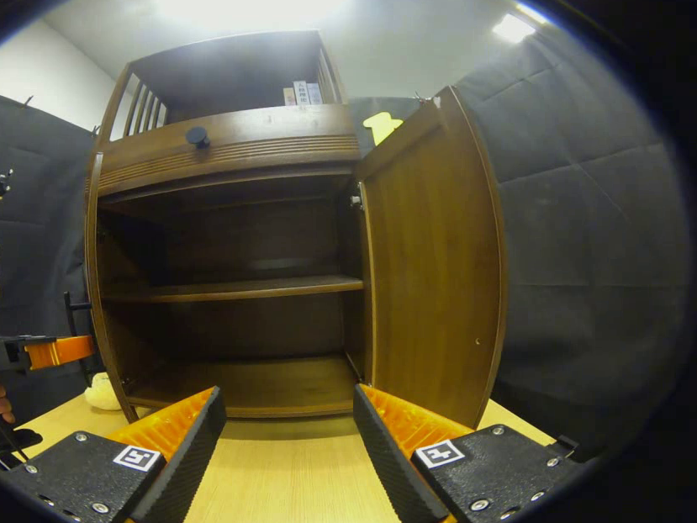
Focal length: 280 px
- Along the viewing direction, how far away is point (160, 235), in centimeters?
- approximately 66.5 centimeters
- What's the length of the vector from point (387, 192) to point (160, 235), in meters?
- approximately 0.685 meters
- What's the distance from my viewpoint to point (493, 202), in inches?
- approximately 7.2 inches
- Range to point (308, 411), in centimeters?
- approximately 45.0 centimeters
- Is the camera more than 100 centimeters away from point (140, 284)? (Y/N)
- N
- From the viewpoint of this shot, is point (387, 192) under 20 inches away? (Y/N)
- Y
